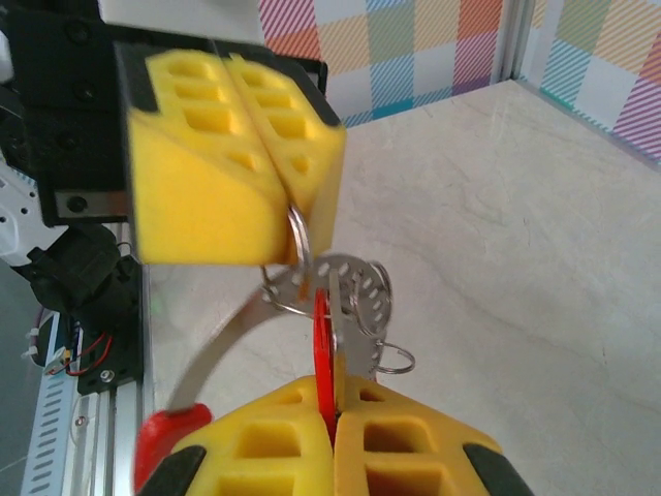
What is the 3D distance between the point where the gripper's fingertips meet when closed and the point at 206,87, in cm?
8.1

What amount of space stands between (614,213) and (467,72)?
1.405 ft

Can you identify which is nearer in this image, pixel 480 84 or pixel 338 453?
pixel 338 453

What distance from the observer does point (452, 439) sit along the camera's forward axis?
0.06 meters

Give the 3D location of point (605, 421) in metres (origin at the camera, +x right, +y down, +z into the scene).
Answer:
(0.249, 0.153, 0.358)

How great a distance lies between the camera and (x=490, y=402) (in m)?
0.38

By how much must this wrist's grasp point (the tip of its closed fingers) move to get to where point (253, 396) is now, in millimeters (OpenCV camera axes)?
(-76, 116, 325)

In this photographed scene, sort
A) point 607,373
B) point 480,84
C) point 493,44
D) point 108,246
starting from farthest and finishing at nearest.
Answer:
point 480,84 > point 493,44 > point 108,246 > point 607,373

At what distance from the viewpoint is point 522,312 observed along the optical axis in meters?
0.44

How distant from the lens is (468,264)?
49.3 centimetres

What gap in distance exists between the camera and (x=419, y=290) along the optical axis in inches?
18.79

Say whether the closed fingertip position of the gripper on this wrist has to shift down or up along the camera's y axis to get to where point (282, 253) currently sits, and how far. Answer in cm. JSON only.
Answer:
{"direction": "up", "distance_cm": 3.4}

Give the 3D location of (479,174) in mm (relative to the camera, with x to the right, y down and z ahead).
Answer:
(229, -112, 601)

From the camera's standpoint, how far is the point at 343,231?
559 millimetres

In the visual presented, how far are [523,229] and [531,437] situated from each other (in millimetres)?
260

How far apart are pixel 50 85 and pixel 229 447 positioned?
11.3 centimetres

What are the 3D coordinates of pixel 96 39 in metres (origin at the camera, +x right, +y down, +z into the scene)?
(-0.066, -0.060, 0.116)

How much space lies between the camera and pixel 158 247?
3.34 inches

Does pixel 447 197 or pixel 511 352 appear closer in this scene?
pixel 511 352

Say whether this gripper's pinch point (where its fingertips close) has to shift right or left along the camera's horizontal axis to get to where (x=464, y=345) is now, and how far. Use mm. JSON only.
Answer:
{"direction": "right", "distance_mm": 144}

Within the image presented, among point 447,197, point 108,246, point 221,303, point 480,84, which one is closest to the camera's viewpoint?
point 108,246

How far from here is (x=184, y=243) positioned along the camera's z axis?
8.3 cm

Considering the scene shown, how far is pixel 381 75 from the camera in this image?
2.452ft

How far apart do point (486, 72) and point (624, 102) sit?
277 mm

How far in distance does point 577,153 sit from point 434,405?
0.46m

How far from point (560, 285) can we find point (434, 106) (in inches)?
16.56
